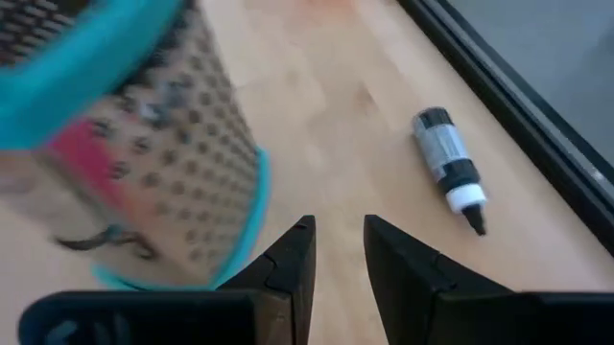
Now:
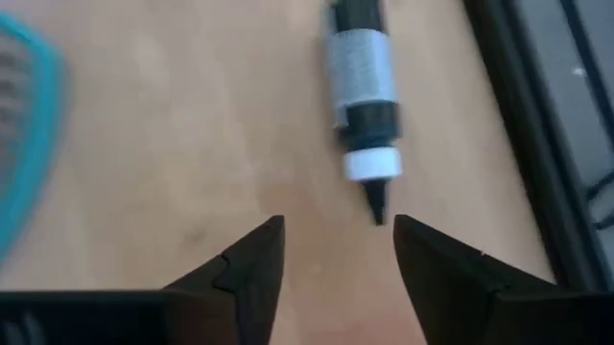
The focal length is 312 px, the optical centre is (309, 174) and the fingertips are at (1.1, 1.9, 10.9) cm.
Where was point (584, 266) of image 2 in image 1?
out of view
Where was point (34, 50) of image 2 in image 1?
[260, 156]
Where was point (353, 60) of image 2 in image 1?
[441, 140]
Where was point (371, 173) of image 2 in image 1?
[468, 199]
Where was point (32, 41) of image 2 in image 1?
[259, 152]
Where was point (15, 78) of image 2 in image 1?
[253, 172]
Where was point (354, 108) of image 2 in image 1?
[447, 164]
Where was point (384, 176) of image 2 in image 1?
[477, 200]
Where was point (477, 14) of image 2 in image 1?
[507, 124]
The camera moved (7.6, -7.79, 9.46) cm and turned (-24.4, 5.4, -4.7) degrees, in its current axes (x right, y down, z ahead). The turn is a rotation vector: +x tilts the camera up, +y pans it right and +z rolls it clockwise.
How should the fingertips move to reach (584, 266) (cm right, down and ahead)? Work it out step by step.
Same point in image 1: out of view, so can't triangulate
Depth ≈ 17.1 cm
Right of the camera ≈ 15.3 cm
Down from the camera ≈ 5.1 cm
Offset = (right, down, depth) − fingertips = (15.3, 5.1, 17.1) − (1.1, 1.9, 10.9) = (14.2, 3.2, 6.2) cm
Would closing now pinch that exact spot? no
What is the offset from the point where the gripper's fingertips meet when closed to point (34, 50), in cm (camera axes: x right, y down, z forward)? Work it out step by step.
Same point in image 1: (260, 156)
Lens distortion: small
Without the rotation = (260, 156) rotated by (24.4, -5.4, 4.7) degrees = (228, 2)
Parallax in x = 228 − 34 = 194 px
Pixels from centre = 228 − 309 = -81 px
Depth = (focal length × move right − pixels from centre × move ahead) ÷ parallax = (312 × 7.6 − (-81) × 9.46) ÷ 194 = (2371.2 − (-766.26)) ÷ 194 = 3137.46 ÷ 194 = 16.2 cm
Right of the camera ≈ -14.5 cm
Down from the camera ≈ -6.6 cm
Offset = (right, down, depth) − fingertips = (-14.5, -6.6, 16.2) − (1.1, 1.9, 10.9) = (-15.6, -8.5, 5.3) cm
Would closing now pinch that exact spot? no
